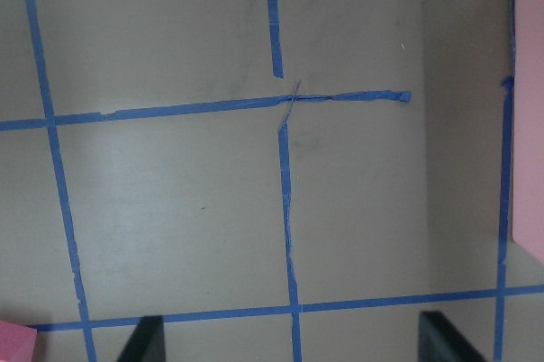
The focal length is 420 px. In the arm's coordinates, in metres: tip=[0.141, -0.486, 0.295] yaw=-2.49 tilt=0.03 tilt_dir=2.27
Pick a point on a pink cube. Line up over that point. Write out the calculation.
Pink cube: pixel (0, 346)
Spot straight below the gripper: (270, 189)
Offset right in the picture ≈ -0.295 m
Offset up in the picture ≈ -0.159 m
Picture right, in the arm's axes = (cos(yaw), sin(yaw)) = (cos(-2.49), sin(-2.49)) = (-0.795, -0.606)
Picture up, in the arm's axes = (-sin(yaw), cos(yaw)) = (0.606, -0.795)
Move = offset right * picture right + offset up * picture up = -0.295 * (-0.795, -0.606) + (-0.159) * (0.606, -0.795) = (0.138, 0.305) m
Goal = tip + move = (0.141, -0.486) + (0.138, 0.305) = (0.279, -0.181) m
Length of the move = sqrt(0.138^2 + 0.305^2) = 0.335 m
Already lined up (within 0.02 m)? 0.335 >= 0.02, so no
